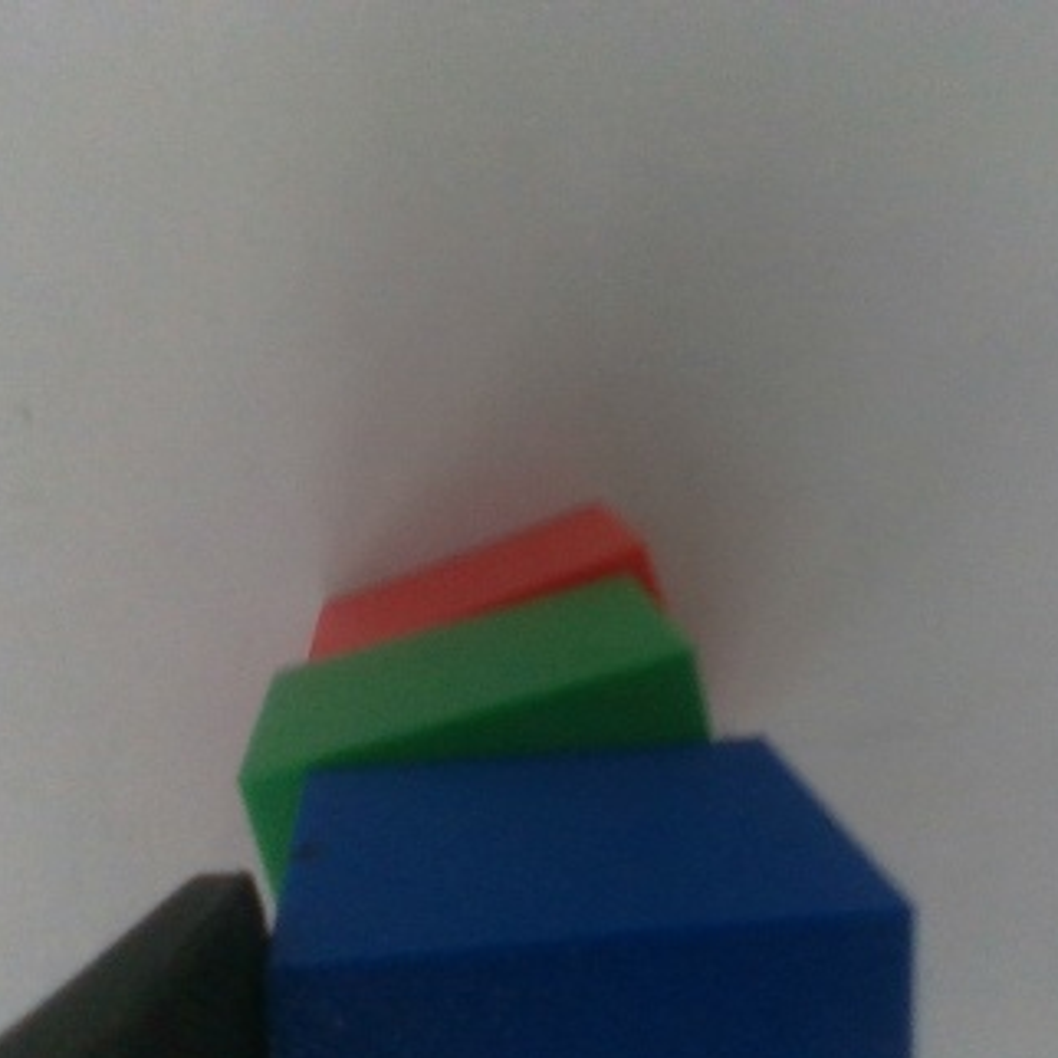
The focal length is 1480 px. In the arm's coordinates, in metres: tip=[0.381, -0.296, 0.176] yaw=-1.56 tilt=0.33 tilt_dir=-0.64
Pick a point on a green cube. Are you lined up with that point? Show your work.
Green cube: at (563, 675)
Spot straight below the gripper: (707, 943)
Gap right in the picture ≈ -0.004 m
Gap up in the picture ≈ 0.014 m
Picture right, in the arm's axes = (cos(yaw), sin(yaw)) = (cos(-1.56), sin(-1.56)) = (0.011, -1.000)
Picture up, in the arm's axes = (-sin(yaw), cos(yaw)) = (1.000, 0.011)
Move = gap right × picture right + gap up × picture up = -0.004 × (0.011, -1.000) + 0.014 × (1.000, 0.011) = (0.014, 0.004) m
Goal = tip + move = (0.381, -0.296) + (0.014, 0.004) = (0.395, -0.292) m
Distance to move = √(0.014² + 0.004²) = 0.015 m
Lined up (within 0.02 m)? 0.015 < 0.02, so yes
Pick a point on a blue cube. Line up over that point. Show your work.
Blue cube: at (593, 964)
Spot straight below the gripper: (707, 943)
Gap right in the picture ≈ -0.010 m
Gap up in the picture ≈ 0.000 m
Picture right, in the arm's axes = (cos(yaw), sin(yaw)) = (cos(-1.56), sin(-1.56)) = (0.011, -1.000)
Picture up, in the arm's axes = (-sin(yaw), cos(yaw)) = (1.000, 0.011)
Move = gap right × picture right + gap up × picture up = -0.010 × (0.011, -1.000) + 0.000 × (1.000, 0.011) = (0.000, 0.010) m
Goal = tip + move = (0.381, -0.296) + (0.000, 0.010) = (0.381, -0.286) m
Distance to move = √(0.000² + 0.010²) = 0.010 m
Lined up before moving (within 0.02 m)? 0.010 < 0.02, so yes
